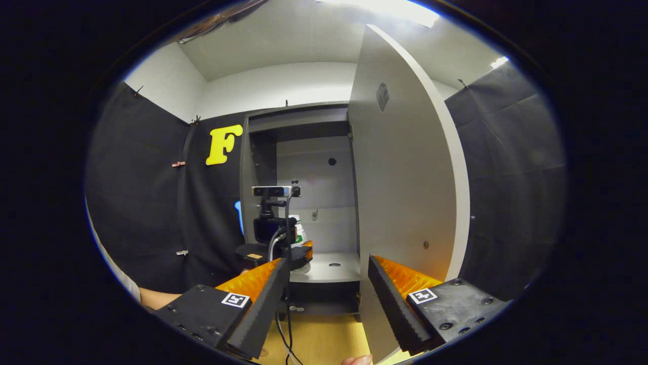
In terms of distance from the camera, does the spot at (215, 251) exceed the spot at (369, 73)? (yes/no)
yes
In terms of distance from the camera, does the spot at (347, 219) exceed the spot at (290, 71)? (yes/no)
no
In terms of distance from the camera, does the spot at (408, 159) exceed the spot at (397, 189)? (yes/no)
no
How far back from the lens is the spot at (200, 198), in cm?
72.2 cm
